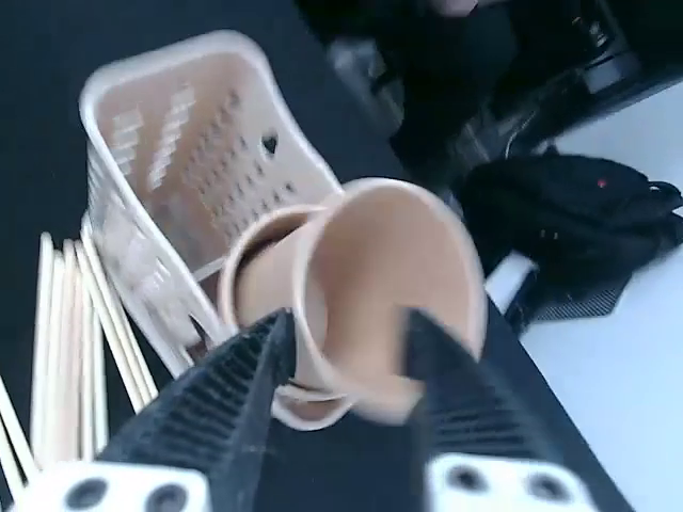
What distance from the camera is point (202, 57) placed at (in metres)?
0.199

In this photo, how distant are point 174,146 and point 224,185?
0.038 metres

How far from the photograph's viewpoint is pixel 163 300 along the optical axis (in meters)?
0.234

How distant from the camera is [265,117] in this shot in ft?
0.742

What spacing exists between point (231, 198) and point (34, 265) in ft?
0.387

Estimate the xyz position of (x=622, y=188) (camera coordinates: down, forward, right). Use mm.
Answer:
(-116, 922, 543)

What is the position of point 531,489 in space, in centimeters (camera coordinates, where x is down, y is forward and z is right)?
(3.7, 7.5, 3.0)

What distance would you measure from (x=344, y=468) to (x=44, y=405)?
19.4 centimetres

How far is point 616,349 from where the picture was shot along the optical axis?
78.1 cm

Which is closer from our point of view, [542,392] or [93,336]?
[93,336]

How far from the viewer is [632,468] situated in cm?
66.1

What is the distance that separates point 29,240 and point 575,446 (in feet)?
1.517

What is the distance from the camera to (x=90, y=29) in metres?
0.318

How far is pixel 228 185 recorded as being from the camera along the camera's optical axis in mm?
283

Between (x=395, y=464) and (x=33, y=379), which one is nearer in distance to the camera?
(x=33, y=379)

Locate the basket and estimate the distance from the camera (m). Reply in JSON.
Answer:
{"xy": [181, 139], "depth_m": 0.254}

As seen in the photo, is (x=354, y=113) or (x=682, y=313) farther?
(x=682, y=313)

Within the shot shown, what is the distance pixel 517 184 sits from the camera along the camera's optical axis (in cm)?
99.9
